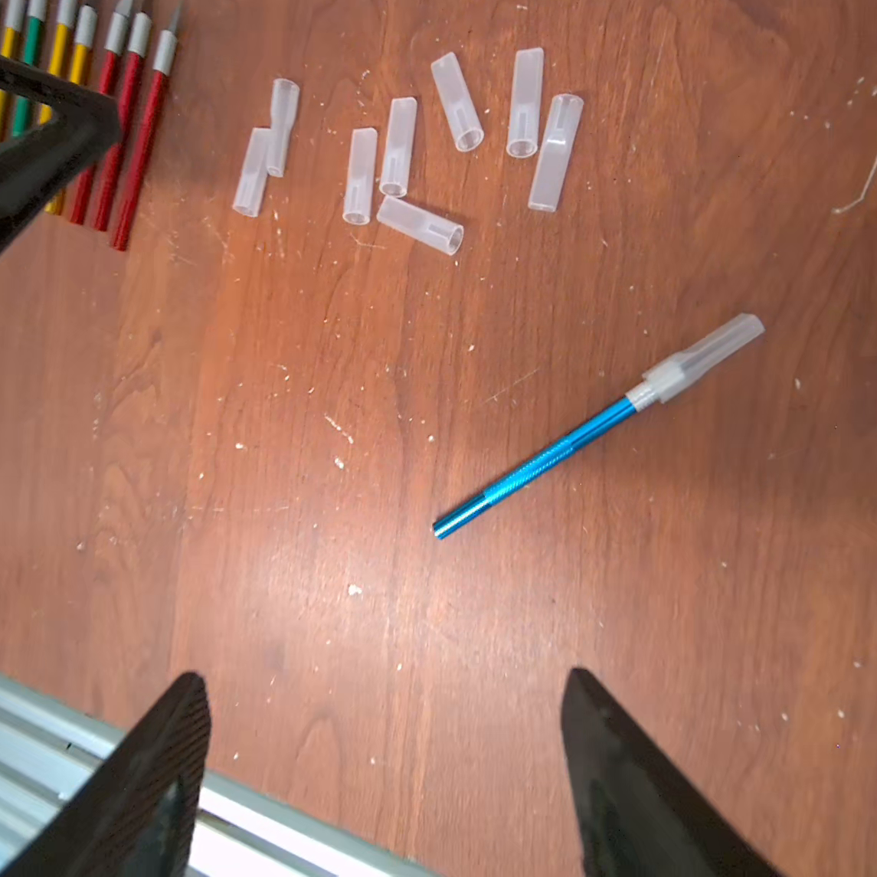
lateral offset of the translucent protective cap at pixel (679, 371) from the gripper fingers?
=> The left-right offset of the translucent protective cap at pixel (679, 371) with respect to the end effector is 10.9 centimetres to the right.
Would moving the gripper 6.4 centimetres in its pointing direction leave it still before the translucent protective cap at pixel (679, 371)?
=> Yes
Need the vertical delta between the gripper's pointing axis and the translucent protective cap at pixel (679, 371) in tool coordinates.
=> In the eye-in-hand camera, the up/down gap between the gripper's aim and the translucent protective cap at pixel (679, 371) is 1.3 centimetres up.
